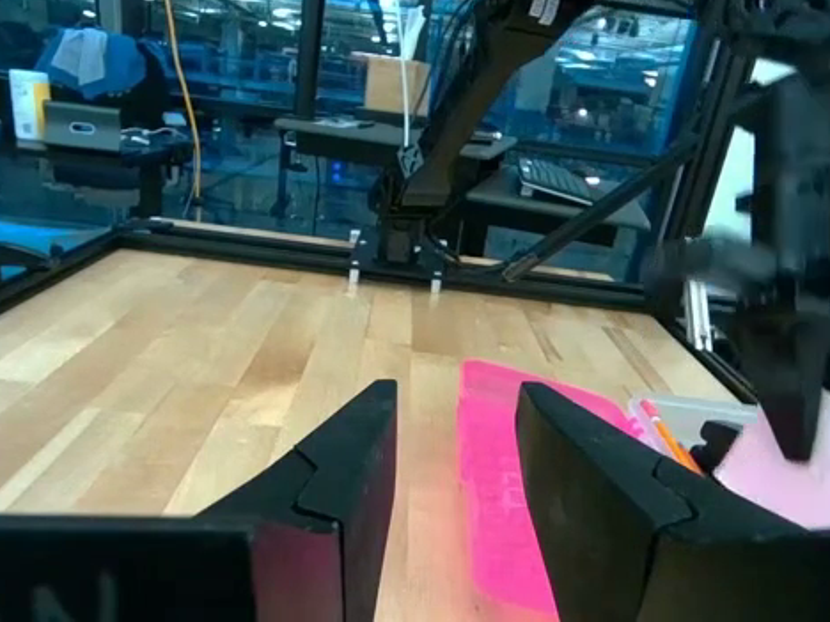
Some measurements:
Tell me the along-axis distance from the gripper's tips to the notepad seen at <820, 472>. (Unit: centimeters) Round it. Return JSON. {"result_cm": 14}
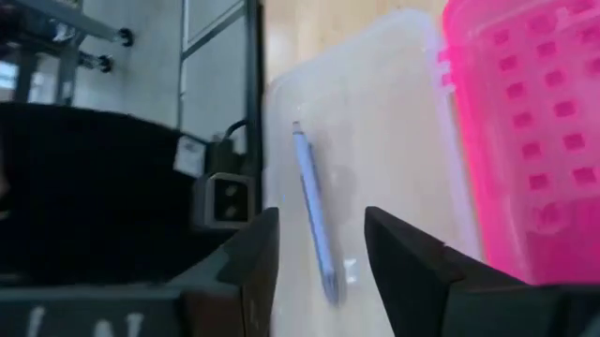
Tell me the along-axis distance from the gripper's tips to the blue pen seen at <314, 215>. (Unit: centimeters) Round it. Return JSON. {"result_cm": 11}
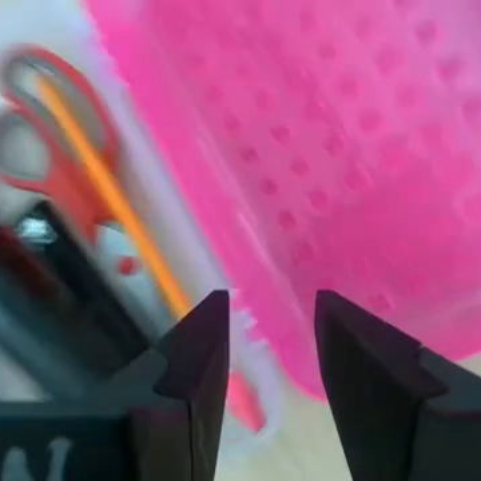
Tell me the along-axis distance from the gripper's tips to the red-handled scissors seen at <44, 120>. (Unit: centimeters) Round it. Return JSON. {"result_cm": 12}
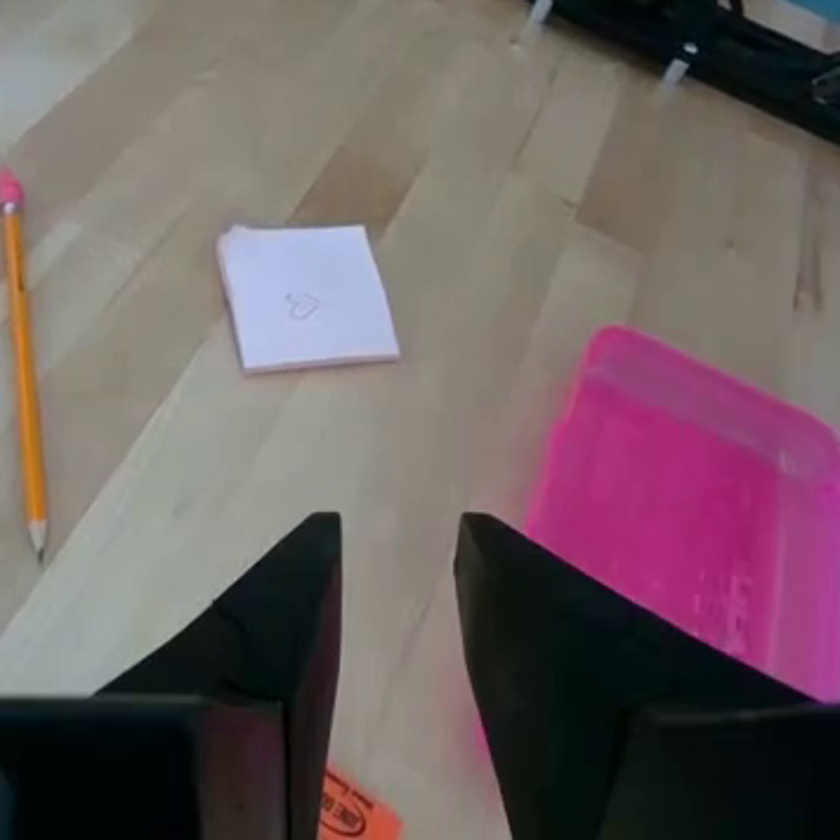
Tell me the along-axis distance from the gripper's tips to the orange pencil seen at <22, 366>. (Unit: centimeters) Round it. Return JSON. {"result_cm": 22}
